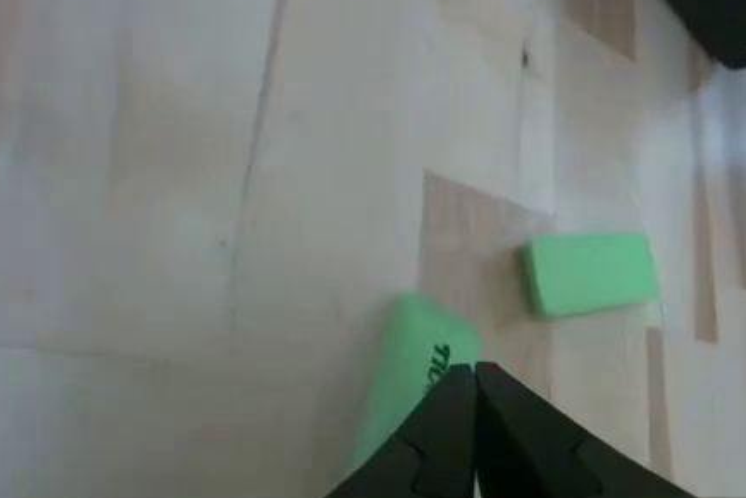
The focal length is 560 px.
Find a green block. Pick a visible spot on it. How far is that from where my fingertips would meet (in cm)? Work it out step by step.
Where the fingertips would meet: pixel (477, 385), depth ≈ 11.0 cm
Green block: pixel (591, 271), depth ≈ 15.8 cm
Forward = object depth - fingertip depth = 15.8 - 11.0 = 4.8 cm
Right of the fingertips ≈ 3.7 cm
Down from the fingertips ≈ -2.4 cm
Distance = sqrt(forward^2 + right^2 + down^2) = sqrt(4.8^2 + 3.7^2 + (-2.4)^2) = 6.5 cm
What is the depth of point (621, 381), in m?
0.173
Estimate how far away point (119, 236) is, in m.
0.101
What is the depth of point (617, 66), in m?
0.204
